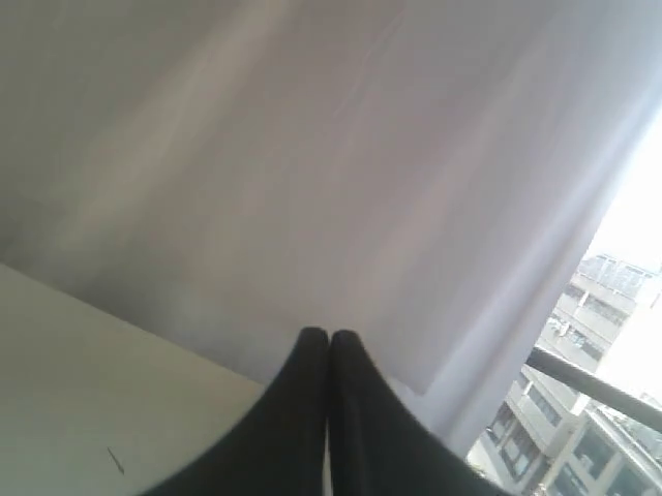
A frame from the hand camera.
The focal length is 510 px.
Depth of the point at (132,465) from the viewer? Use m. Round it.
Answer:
about 0.51 m
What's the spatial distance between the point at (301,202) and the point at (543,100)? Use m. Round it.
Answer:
about 0.38 m
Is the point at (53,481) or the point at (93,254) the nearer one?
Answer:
the point at (53,481)
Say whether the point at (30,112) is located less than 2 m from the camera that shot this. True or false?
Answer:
true
